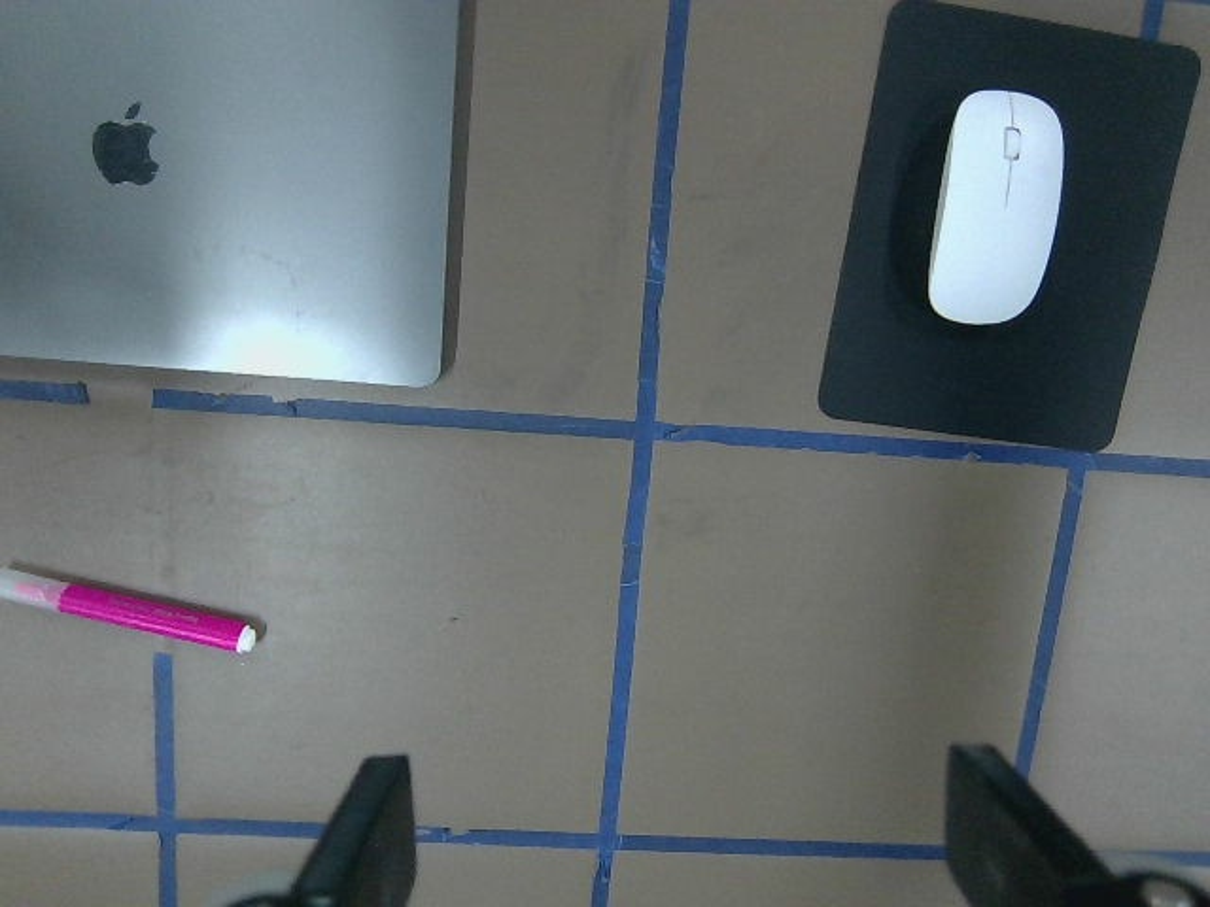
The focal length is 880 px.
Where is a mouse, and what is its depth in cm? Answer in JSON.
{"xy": [997, 206], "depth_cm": 42.4}
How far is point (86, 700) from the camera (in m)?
0.472
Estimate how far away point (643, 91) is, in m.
0.427
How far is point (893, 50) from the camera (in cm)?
43.0
